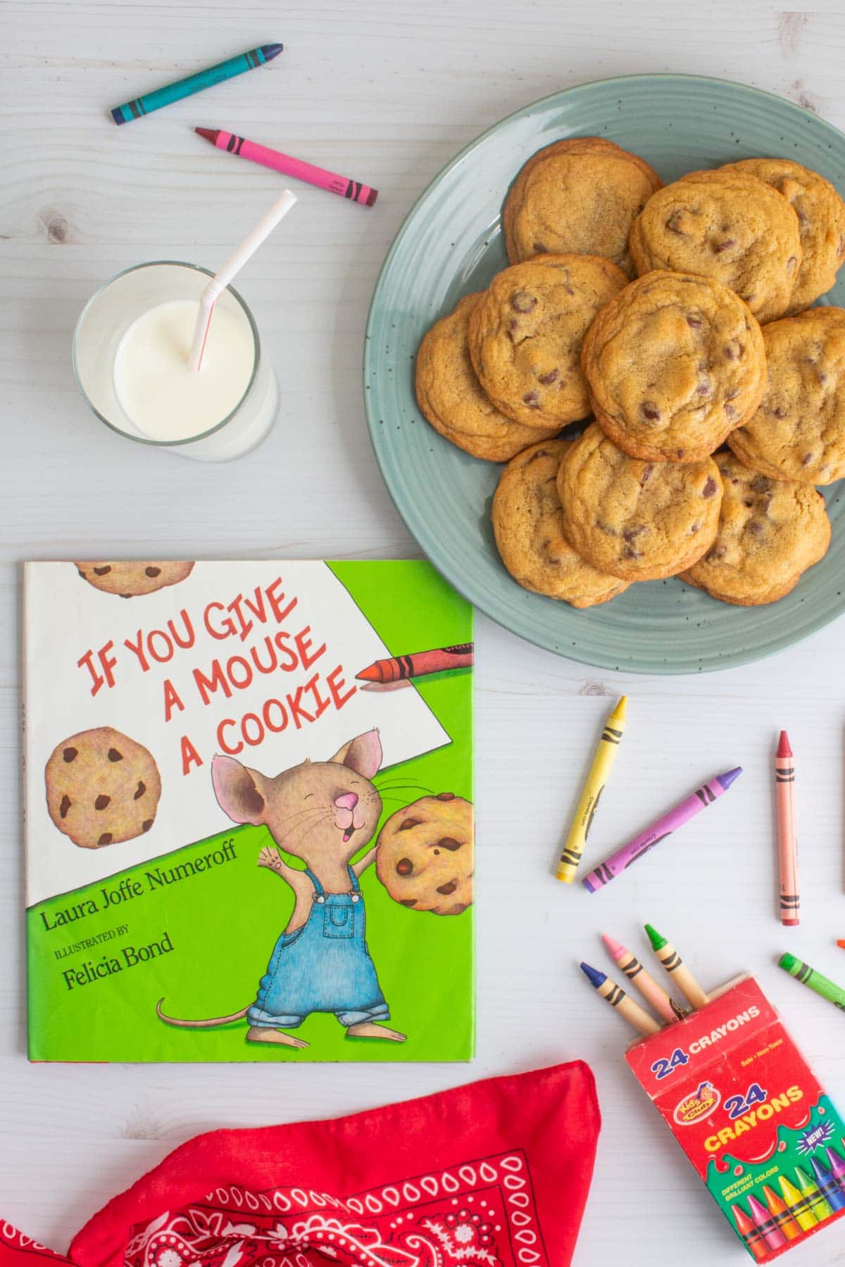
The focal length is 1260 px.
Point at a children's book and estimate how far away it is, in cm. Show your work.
Location: (248, 811)
Edges: (226, 564), (267, 1058)
Apparent span = √((267 - 226)² + (1058 - 564)²) = 496 px
Physical span ≈ 23.7 cm
Distance from the camera = focal length · physical span / apparent span = 1260 · 23.7 / 496 = 60.2 cm
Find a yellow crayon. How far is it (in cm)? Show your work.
Location: (592, 792)
Edges: (562, 880), (624, 696)
Apparent span = √((624 - 562)² + (880 - 696)²) = 194 px
Physical span ≈ 9.2 cm
Distance from the camera = focal length · physical span / apparent span = 1260 · 9.2 / 194 = 59.8 cm
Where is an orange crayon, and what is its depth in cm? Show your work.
Location: (787, 831)
Edges: (781, 730), (789, 923)
Apparent span = √((789 - 781)² + (923 - 730)²) = 193 px
Physical span ≈ 9.1 cm
Distance from the camera = focal length · physical span / apparent span = 1260 · 9.1 / 193 = 59.4 cm
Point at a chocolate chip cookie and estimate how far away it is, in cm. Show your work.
Location: (673, 367)
Edges: (645, 457), (703, 278)
Apparent span = √((703 - 645)² + (457 - 278)²) = 188 px
Physical span ≈ 7.6 cm
Distance from the camera = focal length · physical span / apparent span = 1260 · 7.6 / 188 = 50.9 cm
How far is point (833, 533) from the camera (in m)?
0.565
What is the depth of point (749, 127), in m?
0.555
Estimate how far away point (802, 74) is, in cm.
58.7
